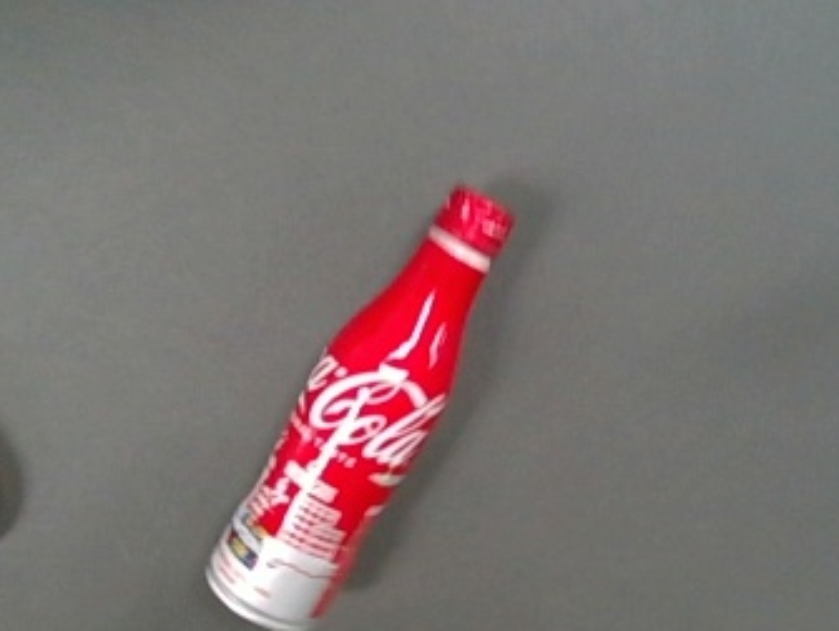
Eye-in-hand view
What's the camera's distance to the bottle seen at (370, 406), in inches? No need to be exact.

Maybe 14 in.

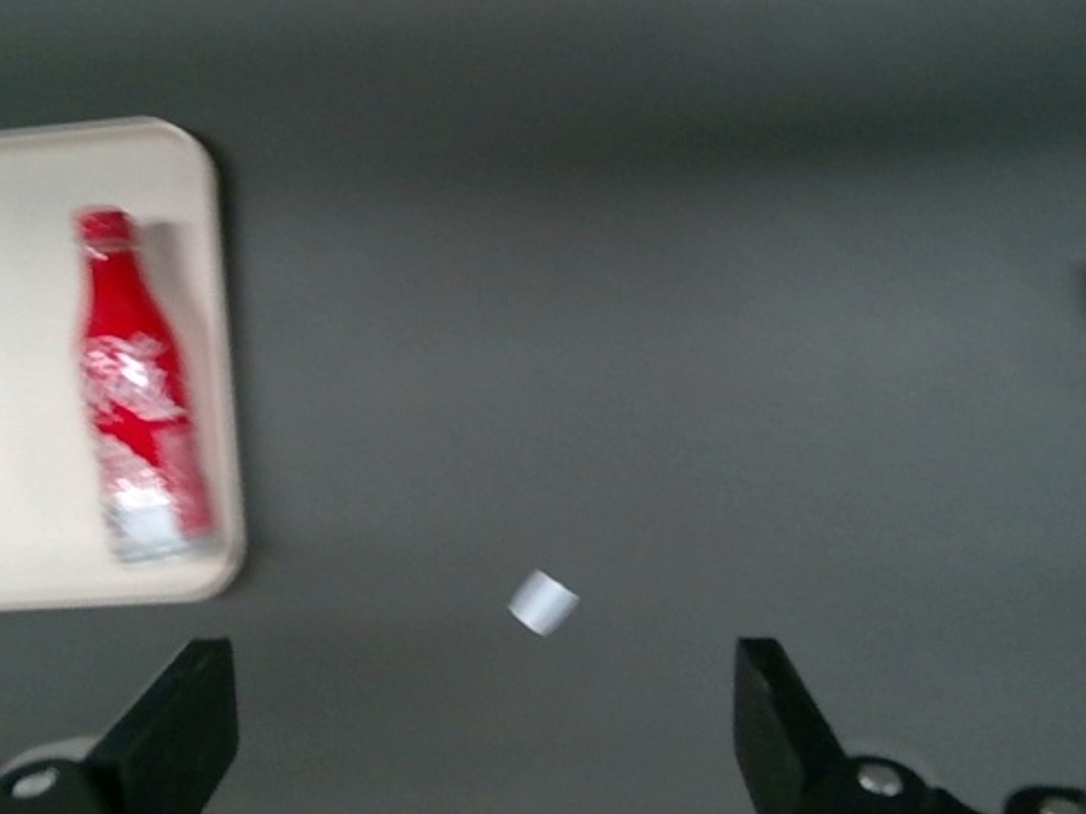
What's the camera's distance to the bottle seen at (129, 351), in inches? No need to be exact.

Maybe 18 in.

